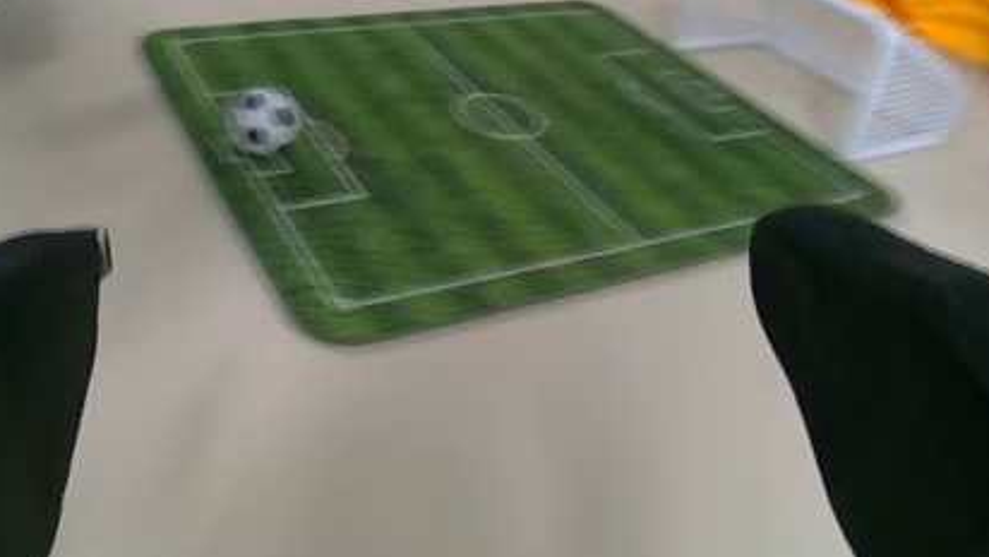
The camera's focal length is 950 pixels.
The soccer ball is roughly 25 millimeters across.
